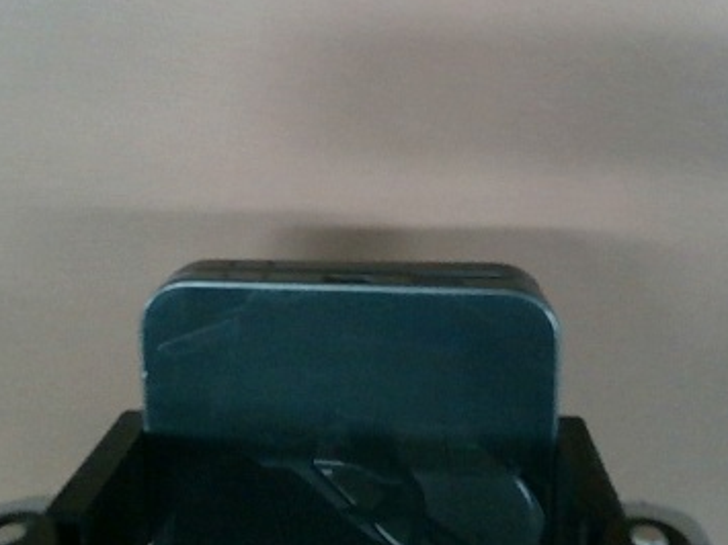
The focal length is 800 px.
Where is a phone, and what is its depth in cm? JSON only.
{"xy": [361, 410], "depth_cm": 13.8}
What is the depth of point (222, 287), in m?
0.137
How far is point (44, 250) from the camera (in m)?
0.191
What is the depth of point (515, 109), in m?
0.183
